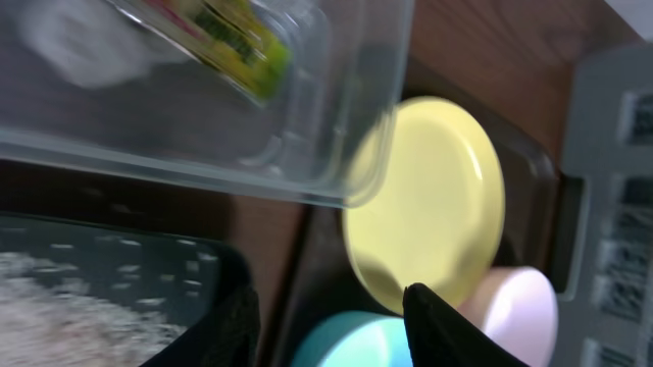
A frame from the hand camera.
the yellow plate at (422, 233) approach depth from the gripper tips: 18.1 cm
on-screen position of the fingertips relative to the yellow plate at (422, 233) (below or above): below
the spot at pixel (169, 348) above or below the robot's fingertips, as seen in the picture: below
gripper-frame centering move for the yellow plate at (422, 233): right by 8.6 cm / down by 10.2 cm
